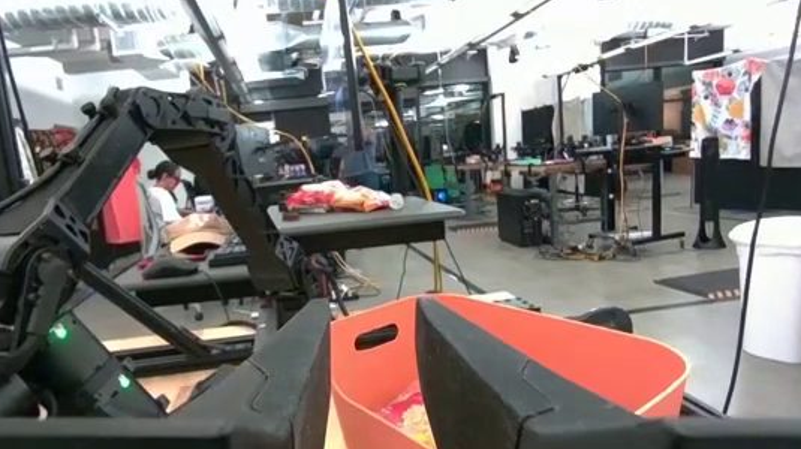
- basket pixel: (560, 352)
